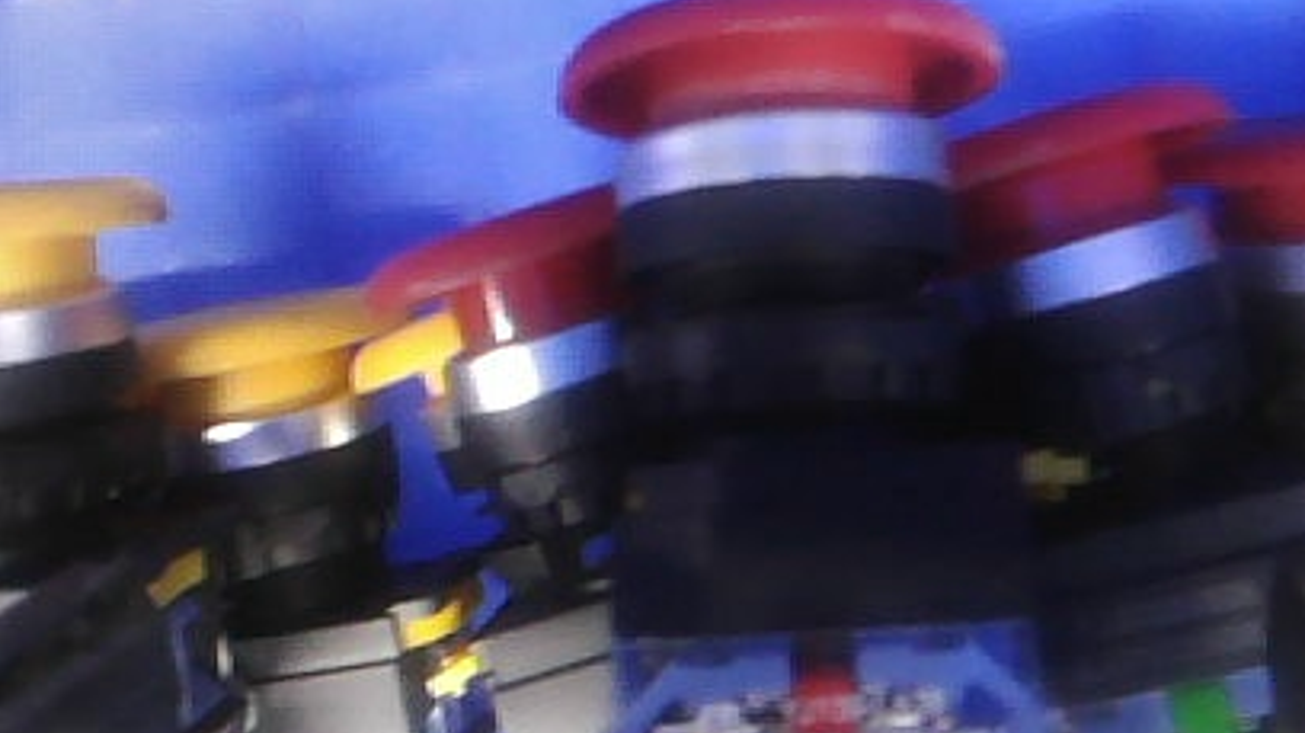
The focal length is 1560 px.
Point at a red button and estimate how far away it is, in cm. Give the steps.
Position in the image: (759, 46)
Edges: (568, 68), (996, 37)
Size in the image = √((996 - 568)² + (68 - 37)²) = 429 px
Actual size ≈ 3.6 cm
Distance = focal length · actual size / size in the image = 1560 · 3.6 / 429 = 13.1 cm
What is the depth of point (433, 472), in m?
0.200
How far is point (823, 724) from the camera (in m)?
0.116
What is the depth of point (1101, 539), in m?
0.143
